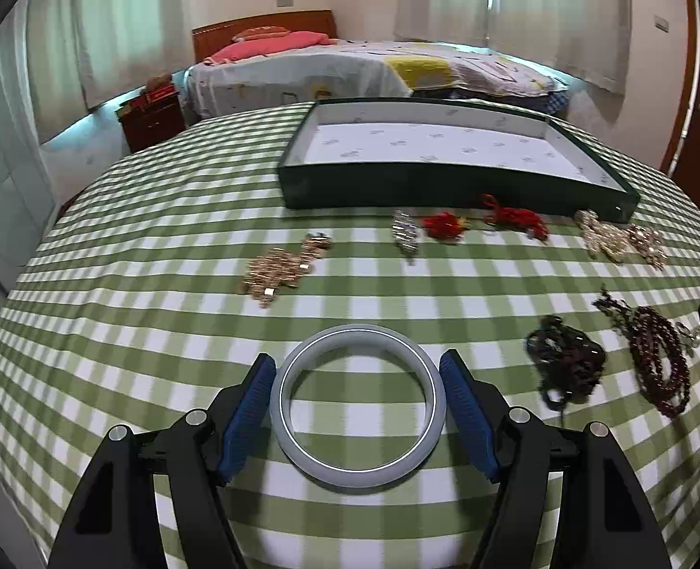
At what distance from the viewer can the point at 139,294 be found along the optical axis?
0.16m

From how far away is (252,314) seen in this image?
0.489ft

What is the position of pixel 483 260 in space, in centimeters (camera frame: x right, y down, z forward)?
(8.1, -1.5, 16.7)

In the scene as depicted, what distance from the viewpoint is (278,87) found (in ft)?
2.63

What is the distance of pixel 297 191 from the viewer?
0.20 metres

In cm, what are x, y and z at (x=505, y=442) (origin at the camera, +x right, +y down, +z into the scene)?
(4.2, 4.3, 6.3)

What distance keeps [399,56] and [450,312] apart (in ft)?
2.32

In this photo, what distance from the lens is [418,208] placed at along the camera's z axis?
204mm

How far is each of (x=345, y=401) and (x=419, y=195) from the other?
148 millimetres

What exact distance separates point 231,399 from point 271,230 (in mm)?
136

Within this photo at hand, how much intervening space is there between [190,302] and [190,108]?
2.34 meters

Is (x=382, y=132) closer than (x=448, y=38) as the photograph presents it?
Yes

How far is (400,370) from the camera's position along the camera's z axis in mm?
124

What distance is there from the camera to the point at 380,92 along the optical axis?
53.8 cm

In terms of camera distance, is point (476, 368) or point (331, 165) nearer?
point (476, 368)

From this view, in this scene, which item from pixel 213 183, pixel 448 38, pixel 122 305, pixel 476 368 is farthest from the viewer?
pixel 448 38

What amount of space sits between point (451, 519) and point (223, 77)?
1650 millimetres

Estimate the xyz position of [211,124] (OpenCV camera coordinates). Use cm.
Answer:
(-24.6, -28.0, 42.3)

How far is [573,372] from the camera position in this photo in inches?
3.93

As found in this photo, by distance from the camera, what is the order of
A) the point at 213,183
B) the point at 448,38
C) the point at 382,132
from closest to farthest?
1. the point at 213,183
2. the point at 382,132
3. the point at 448,38

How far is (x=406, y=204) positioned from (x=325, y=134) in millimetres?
175

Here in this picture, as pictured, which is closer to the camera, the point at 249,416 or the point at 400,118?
the point at 249,416

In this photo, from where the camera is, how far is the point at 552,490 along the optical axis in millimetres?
77
